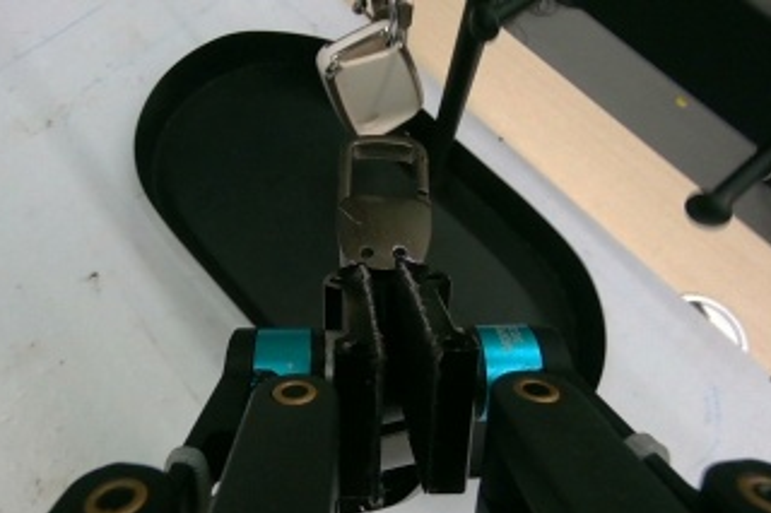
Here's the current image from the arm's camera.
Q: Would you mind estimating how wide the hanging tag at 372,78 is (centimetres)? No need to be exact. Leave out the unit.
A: 4
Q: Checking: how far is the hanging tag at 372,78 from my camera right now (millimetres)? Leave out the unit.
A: 229
